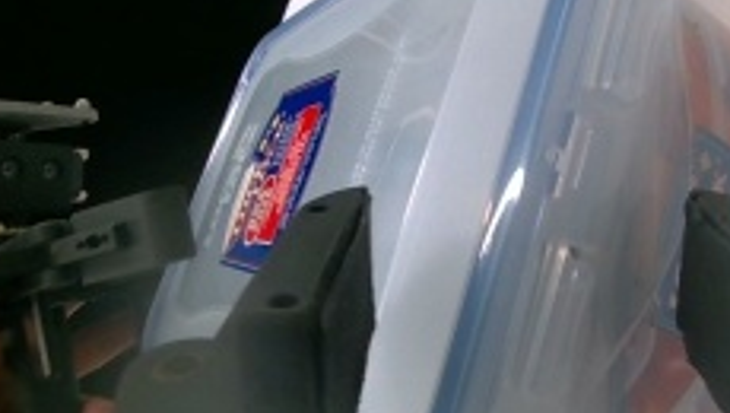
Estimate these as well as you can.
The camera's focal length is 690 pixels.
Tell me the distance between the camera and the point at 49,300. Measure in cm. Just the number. 26.5
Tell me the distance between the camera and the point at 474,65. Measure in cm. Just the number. 11.4
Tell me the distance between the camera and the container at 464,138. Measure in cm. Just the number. 10.9
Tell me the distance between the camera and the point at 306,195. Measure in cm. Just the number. 15.4
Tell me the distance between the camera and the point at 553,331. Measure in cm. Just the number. 9.2
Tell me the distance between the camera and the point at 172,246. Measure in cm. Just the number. 22.3
